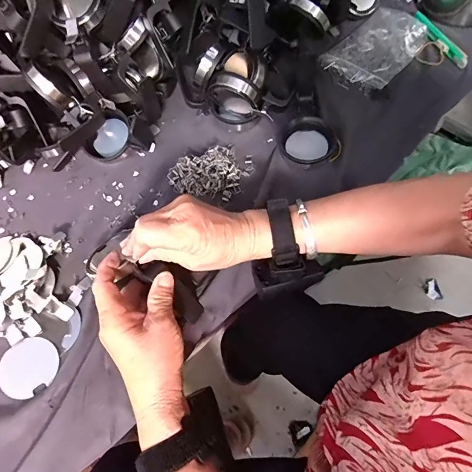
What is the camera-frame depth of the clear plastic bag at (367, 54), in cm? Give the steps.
Edges: (342, 80), (417, 19)
True span across the line of sight ≈ 14.8 cm
Span in the image = √((417 - 342)² + (80 - 19)²) = 97 px
Focal length ≈ 360 px
Depth = focal length · true span / span in the image = 360 · 14.8 / 97 = 54.9 cm
